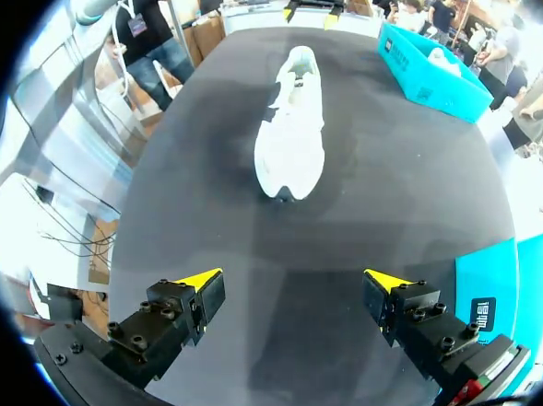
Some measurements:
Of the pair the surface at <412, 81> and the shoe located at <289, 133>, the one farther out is the surface at <412, 81>.
